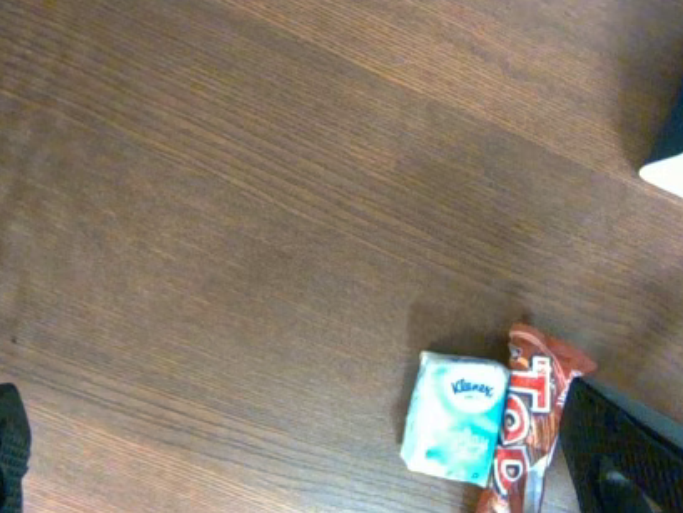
the red-orange packet left-right offset	15.5 cm right
tool tip to the red-orange packet along axis	19.2 cm
